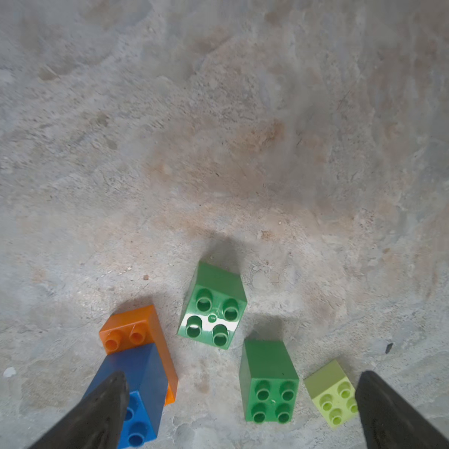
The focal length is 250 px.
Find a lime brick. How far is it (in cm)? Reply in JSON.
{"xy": [329, 385], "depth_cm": 19.2}
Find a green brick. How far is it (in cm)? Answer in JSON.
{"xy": [269, 378], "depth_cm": 16.1}
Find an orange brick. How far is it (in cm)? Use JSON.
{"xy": [131, 329], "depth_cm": 16.0}
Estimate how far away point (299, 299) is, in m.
0.19
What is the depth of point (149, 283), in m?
0.18
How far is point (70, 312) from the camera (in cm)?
17.5
